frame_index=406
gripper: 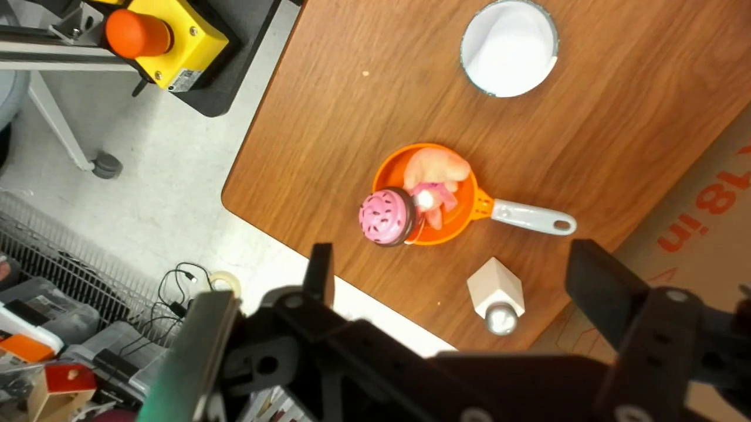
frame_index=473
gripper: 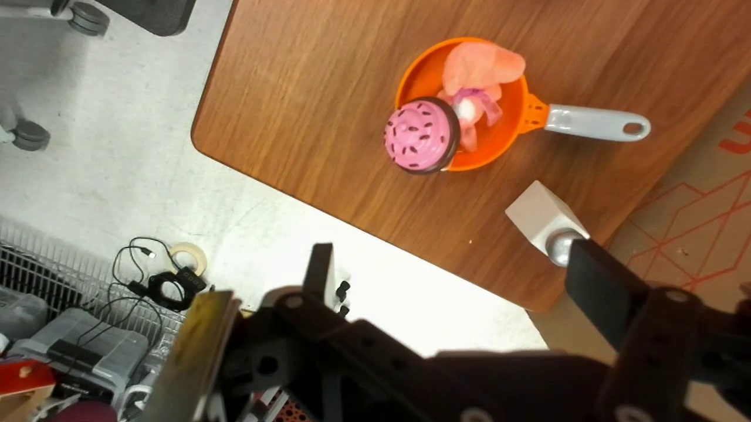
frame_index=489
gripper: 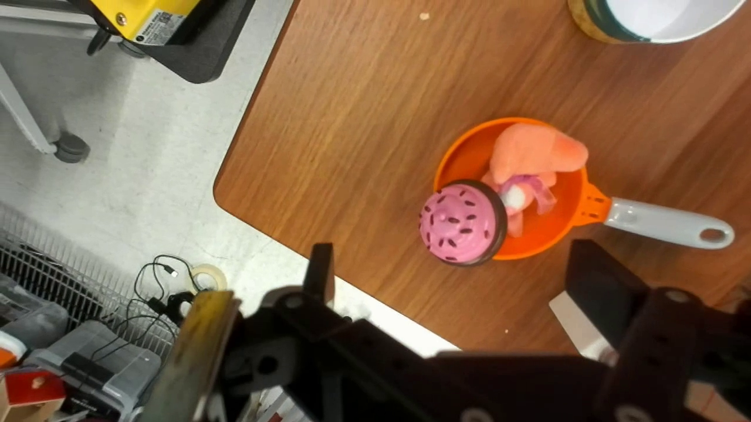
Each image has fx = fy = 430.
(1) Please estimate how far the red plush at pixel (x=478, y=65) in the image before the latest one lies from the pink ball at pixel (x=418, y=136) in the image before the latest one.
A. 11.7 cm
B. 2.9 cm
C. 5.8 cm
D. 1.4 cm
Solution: C
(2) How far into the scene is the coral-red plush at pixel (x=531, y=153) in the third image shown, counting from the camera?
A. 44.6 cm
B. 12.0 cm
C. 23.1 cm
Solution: C
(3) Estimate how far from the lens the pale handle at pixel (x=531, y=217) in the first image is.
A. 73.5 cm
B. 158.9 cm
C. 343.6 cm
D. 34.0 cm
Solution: D
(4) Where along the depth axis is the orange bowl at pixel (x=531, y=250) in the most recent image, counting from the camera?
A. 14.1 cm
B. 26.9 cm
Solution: B
